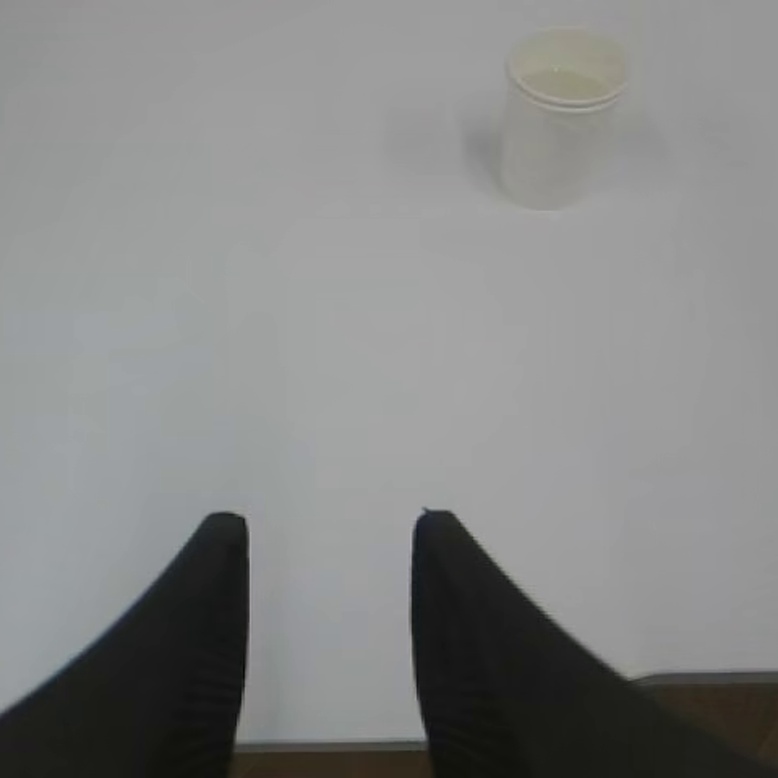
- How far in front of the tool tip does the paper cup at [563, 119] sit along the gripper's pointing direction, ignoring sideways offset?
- 36.4 centimeters in the pointing direction.
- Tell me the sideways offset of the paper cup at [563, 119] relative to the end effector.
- 13.2 centimeters to the right, approximately.
